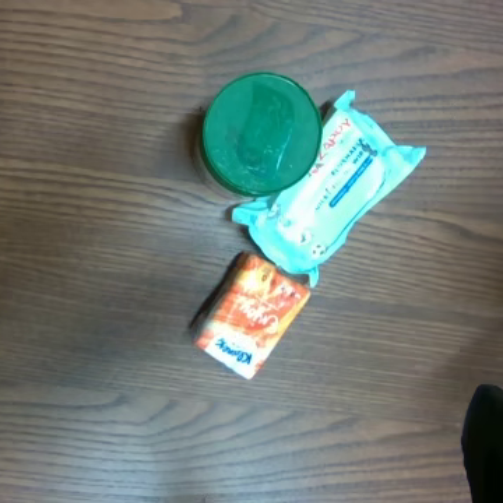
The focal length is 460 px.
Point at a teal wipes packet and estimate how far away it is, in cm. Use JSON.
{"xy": [298, 221], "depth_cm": 30.7}
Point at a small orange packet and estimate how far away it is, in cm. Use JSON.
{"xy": [261, 299], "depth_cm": 30.9}
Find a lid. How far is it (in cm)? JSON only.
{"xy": [261, 141], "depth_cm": 24.1}
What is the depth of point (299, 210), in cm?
30.6
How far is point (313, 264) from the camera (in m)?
0.31
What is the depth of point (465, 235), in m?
0.34
